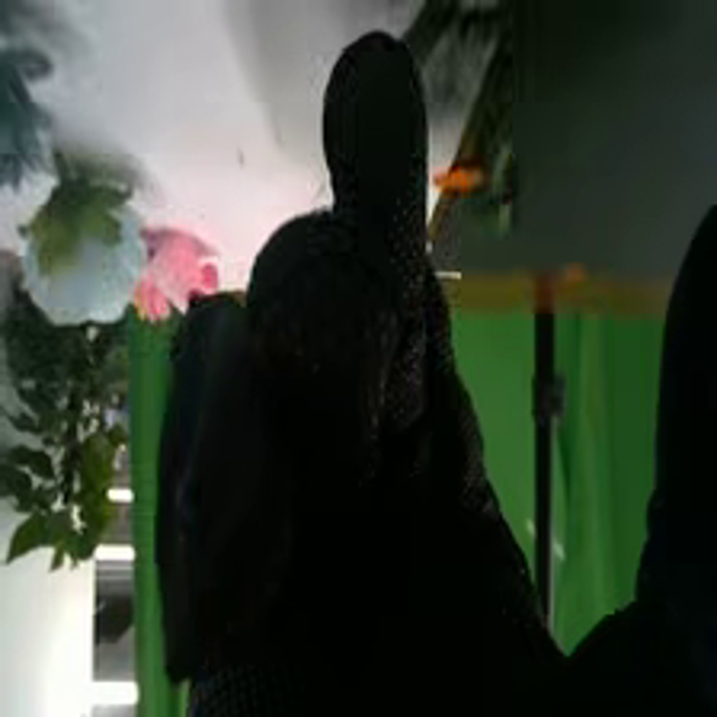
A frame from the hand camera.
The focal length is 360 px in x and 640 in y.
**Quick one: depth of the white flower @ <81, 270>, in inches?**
roughly 5.6 inches

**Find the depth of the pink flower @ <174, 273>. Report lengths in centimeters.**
roughly 22.2 centimeters

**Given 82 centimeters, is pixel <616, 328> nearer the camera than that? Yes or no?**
no

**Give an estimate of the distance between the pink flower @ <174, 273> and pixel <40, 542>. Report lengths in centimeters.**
roughly 311.7 centimeters

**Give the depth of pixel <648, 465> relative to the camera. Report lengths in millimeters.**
roughly 1220 millimeters

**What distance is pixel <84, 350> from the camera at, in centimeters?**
roughly 244.5 centimeters

